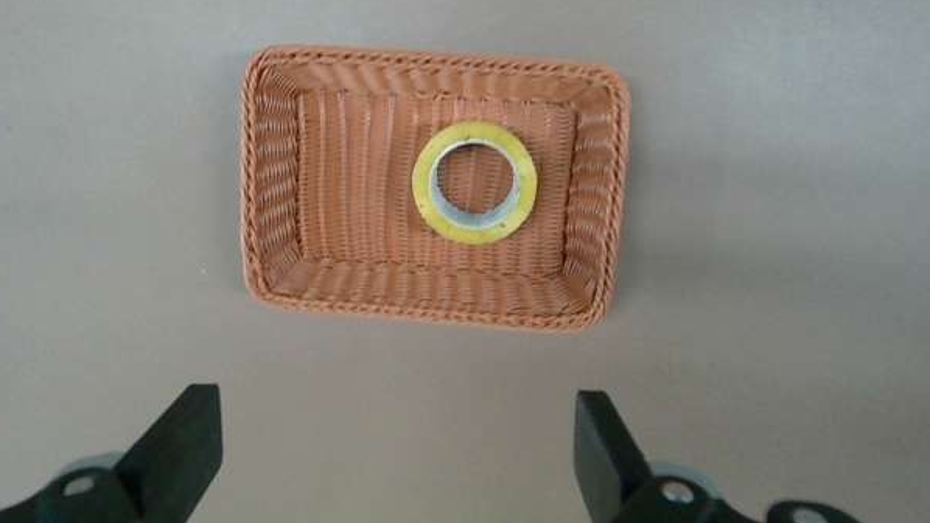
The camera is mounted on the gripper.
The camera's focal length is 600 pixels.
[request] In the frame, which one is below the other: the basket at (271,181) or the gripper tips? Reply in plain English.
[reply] The gripper tips appear below the basket at (271,181) in the frame.
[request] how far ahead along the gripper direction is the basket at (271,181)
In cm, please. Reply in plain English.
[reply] 42.1 centimetres or so.
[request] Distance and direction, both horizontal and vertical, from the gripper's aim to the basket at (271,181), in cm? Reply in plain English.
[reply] It needs 15.0 centimetres to the left and 3.9 centimetres up.
